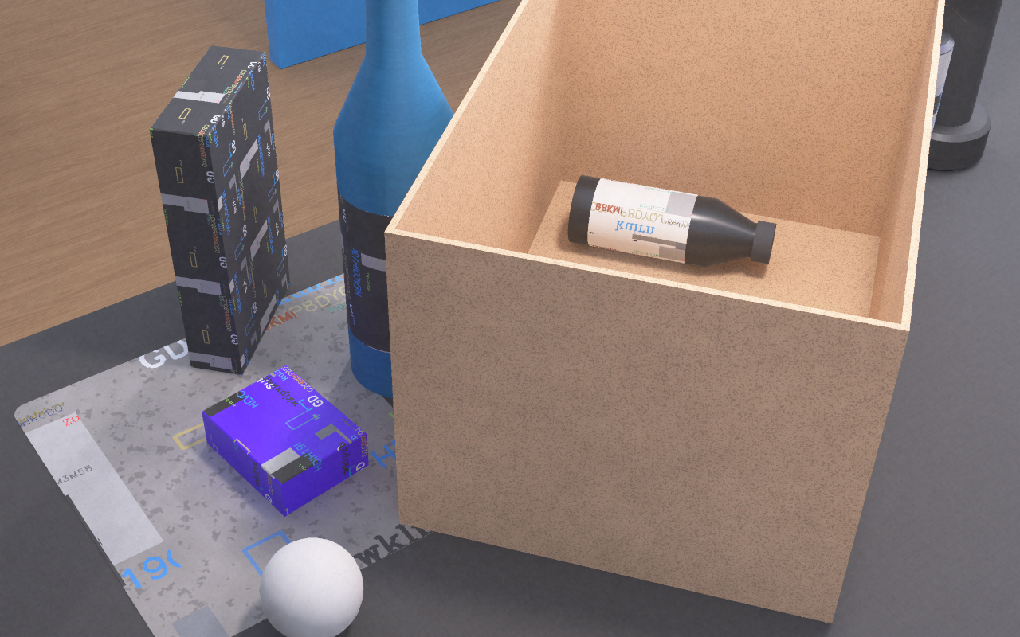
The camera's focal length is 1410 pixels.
What's the range from the camera to the bottle at (664, 224)? Answer in a sentence.
From where the picture was taken, the bottle at (664, 224) is about 40.0 inches away.
What's nearer the camera in this picture, point (580, 365) or the box at (223, 206)? Answer in a sentence.
Of point (580, 365) and the box at (223, 206), the one in front from the camera's view is point (580, 365).
How far apart, point to point, are the box at (223, 206) and the ball at (311, 588)? Answer in a sentence.
The distance of the box at (223, 206) from the ball at (311, 588) is about 10.0 inches.
Is the ball at (311, 588) at less than 70 inches from the camera? Answer yes or no.
Yes.
What's the distance to point (737, 263) from the camera position? Answer in a sentence.
From the lens, point (737, 263) is about 41.3 inches away.
What depth would a depth sensor at the camera report for point (718, 206)? Answer in a sentence.
From where the picture was taken, point (718, 206) is about 40.1 inches away.
